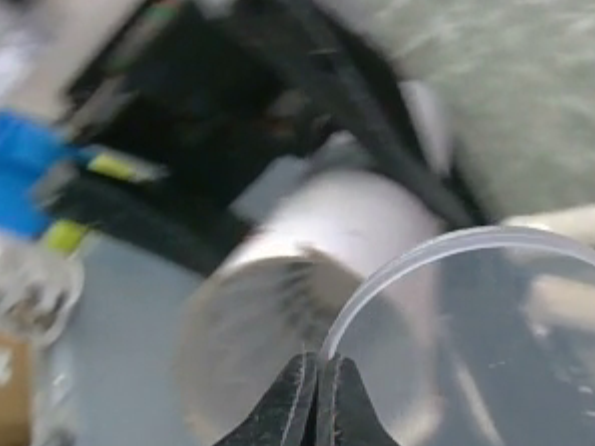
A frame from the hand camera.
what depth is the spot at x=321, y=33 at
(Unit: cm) It's roughly 25.7 centimeters from the lens.
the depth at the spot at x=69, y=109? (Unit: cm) Maybe 27.7 centimeters.
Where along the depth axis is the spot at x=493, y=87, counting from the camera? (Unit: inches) Depth: 22.3 inches.
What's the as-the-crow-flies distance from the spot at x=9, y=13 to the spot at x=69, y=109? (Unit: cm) I'd say 6.7 centimeters.
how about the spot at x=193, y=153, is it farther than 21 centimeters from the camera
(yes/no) Yes
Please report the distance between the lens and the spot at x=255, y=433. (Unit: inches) Roughly 4.0 inches.
